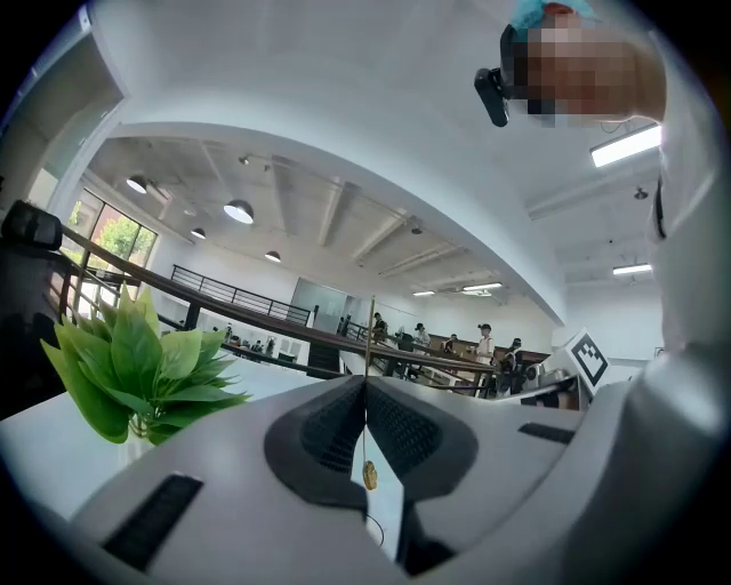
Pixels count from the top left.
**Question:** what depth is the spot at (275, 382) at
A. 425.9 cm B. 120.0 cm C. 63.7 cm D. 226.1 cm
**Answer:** C

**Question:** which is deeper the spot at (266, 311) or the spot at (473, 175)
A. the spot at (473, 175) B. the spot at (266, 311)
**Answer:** B

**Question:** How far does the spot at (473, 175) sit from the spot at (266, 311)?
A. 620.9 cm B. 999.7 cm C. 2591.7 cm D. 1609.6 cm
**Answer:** A

